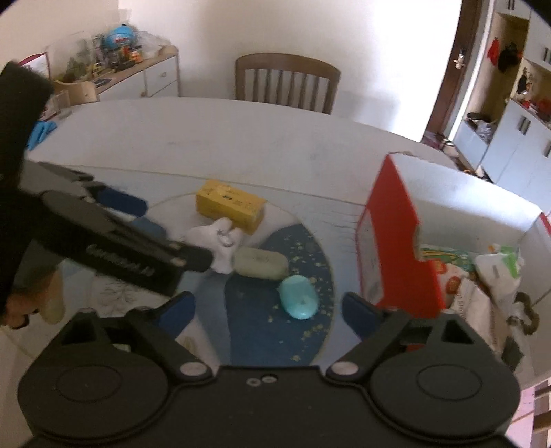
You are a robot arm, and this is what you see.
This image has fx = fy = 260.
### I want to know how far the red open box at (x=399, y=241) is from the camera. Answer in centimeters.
Its depth is about 17.2cm.

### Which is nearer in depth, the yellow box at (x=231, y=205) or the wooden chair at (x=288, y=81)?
Looks like the yellow box.

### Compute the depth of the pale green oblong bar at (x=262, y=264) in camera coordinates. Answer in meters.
Depth: 0.229m.

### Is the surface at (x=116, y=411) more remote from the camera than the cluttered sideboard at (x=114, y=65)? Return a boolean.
false

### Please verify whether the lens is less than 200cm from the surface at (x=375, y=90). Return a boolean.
true

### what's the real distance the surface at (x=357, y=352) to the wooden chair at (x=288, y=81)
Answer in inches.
Estimated: 46.7in.

